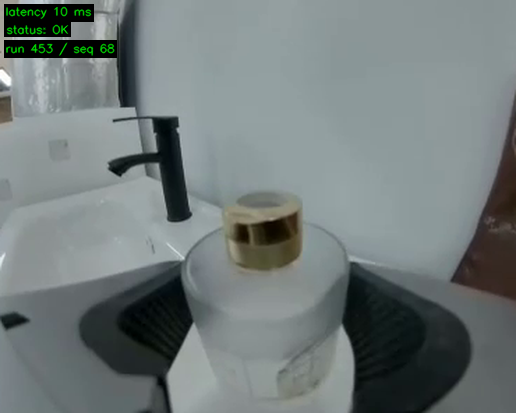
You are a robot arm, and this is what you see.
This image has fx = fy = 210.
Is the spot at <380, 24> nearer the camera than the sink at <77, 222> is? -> Yes
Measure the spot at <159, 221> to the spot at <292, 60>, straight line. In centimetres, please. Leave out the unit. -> 34.7
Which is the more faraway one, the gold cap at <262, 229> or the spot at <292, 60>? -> spot at <292, 60>
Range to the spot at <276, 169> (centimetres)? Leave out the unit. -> 30.0
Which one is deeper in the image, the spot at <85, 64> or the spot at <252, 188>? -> spot at <85, 64>
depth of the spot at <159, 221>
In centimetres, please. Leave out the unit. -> 37.6
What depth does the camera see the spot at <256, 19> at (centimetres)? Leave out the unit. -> 23.4
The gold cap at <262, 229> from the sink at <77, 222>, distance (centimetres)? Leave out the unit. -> 58.5
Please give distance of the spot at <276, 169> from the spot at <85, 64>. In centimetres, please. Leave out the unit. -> 71.6
